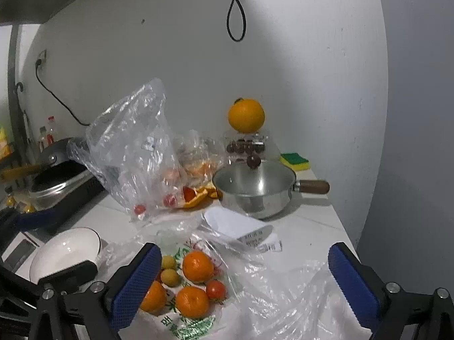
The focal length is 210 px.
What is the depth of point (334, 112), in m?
0.583
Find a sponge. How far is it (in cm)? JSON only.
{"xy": [293, 160], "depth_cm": 59.5}
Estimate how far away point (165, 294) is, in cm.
21.8
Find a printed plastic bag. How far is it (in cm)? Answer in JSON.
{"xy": [285, 335], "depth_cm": 16.1}
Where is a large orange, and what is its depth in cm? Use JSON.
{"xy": [190, 300], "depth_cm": 20.1}
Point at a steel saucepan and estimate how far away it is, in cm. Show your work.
Location: (231, 181)
Edge pixels: (218, 192), (329, 185)
Apparent span = sqrt((329 - 218)^2 + (192 - 185)^2) = 111 px
Real span: about 21.3 cm
Depth = focal length * real span / apparent span = 210 * 21.3 / 111 = 40.3 cm
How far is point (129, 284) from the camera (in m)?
0.073
